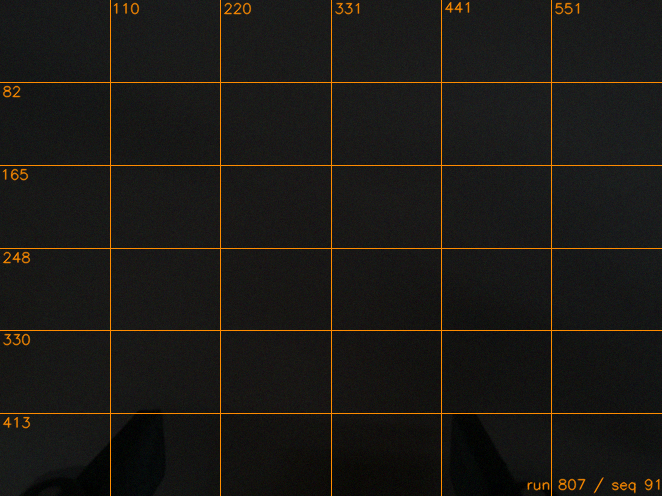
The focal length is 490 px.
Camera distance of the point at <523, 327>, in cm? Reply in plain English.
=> 43.0 centimetres, roughly.
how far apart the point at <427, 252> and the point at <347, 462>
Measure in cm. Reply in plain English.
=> The distance is about 23.4 centimetres.
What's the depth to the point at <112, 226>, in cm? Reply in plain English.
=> Close to 38.1 centimetres.
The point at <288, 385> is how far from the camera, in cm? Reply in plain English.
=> Its depth is about 44.4 centimetres.
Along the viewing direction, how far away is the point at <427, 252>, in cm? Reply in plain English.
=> Somewhere near 39.9 centimetres.
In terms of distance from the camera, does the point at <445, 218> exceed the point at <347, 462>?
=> No
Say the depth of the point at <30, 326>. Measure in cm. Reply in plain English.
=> Depth: 41.1 centimetres.
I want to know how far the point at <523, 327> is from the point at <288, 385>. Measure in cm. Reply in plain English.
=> It's about 21.7 centimetres.
